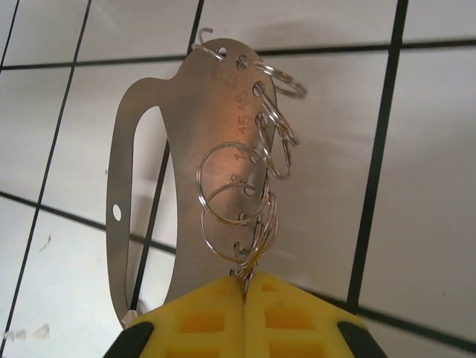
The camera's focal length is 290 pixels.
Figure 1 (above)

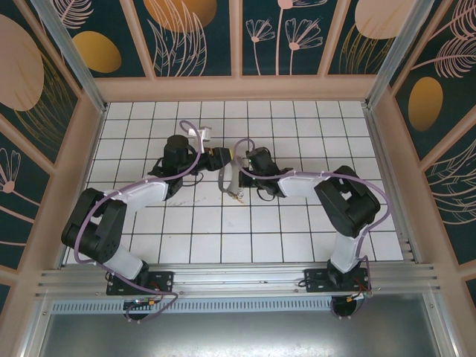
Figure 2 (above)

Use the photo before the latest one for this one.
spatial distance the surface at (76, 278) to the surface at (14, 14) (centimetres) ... 23.7
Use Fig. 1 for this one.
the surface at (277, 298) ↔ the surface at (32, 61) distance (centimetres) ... 26.1
